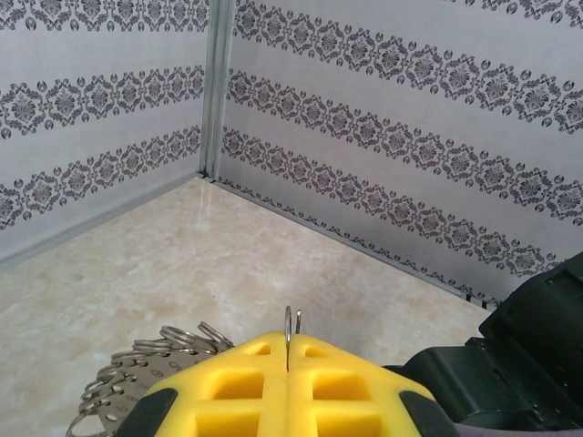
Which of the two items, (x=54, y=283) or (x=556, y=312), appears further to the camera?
(x=54, y=283)

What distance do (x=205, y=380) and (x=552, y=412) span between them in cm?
19.7

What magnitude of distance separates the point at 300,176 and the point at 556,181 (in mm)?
472

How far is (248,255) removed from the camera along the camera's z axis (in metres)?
0.639

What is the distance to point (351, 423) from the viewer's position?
0.060 metres

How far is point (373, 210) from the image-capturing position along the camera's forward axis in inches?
29.93

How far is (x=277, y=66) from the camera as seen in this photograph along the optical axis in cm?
72.8

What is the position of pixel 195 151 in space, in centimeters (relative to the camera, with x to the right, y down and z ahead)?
(-21.7, -16.9, 86.4)

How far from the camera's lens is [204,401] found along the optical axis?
0.201 feet

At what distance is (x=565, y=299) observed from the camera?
192mm

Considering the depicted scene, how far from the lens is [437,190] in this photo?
678mm

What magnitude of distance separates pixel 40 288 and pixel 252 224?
0.368 m

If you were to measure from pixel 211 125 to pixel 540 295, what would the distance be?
2.513 ft

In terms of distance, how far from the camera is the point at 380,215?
756 mm

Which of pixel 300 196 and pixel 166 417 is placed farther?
pixel 300 196

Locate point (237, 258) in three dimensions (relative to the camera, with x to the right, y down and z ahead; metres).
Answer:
(-0.084, 0.064, 0.626)

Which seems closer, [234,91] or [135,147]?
[135,147]

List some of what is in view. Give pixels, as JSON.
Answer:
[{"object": "keyring", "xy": [138, 369]}]
